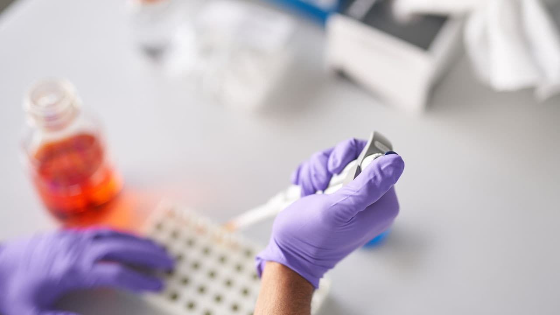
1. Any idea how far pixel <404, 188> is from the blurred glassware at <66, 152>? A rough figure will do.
32 centimetres
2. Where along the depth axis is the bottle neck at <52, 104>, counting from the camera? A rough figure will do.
69 centimetres
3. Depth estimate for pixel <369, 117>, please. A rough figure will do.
79 centimetres
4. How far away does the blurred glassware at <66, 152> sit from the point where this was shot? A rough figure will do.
73 centimetres
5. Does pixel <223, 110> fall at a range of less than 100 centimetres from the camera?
yes
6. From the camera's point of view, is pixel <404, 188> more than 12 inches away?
yes
